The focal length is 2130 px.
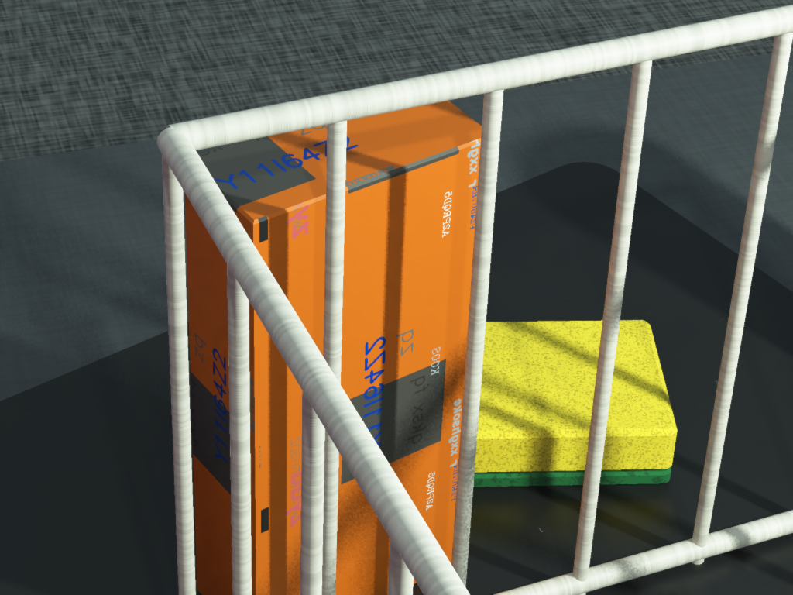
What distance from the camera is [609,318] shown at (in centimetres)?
64.2

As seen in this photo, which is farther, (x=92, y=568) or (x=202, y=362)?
(x=92, y=568)

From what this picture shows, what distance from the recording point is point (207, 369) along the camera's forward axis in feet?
2.106

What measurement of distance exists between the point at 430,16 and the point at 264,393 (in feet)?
6.180

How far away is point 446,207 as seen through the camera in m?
0.625

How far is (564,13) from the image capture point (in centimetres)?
248.6

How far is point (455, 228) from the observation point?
0.633 m

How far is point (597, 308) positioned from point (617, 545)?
13.4 centimetres

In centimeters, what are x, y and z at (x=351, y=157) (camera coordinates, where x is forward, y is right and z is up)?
(60.9, -1.3, 4.0)

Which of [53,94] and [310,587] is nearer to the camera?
[310,587]

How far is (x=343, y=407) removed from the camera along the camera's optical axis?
1.494 feet

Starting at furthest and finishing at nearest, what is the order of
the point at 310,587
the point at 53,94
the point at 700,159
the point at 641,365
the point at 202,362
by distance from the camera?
the point at 53,94 > the point at 700,159 > the point at 641,365 > the point at 202,362 > the point at 310,587

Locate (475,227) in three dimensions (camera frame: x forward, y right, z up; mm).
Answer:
(601, 22, 20)

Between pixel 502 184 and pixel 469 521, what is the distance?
268 mm

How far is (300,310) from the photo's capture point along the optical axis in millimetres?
611

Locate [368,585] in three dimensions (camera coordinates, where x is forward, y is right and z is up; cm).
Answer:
(70.1, -0.9, -9.5)

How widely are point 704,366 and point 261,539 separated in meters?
0.231

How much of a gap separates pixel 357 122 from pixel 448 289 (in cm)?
6.0

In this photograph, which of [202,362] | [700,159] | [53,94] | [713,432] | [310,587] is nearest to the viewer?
[310,587]

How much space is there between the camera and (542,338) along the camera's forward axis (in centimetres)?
78.4

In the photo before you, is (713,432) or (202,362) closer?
(202,362)

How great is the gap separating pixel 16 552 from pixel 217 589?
77 mm

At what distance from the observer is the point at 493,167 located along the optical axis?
1.928ft
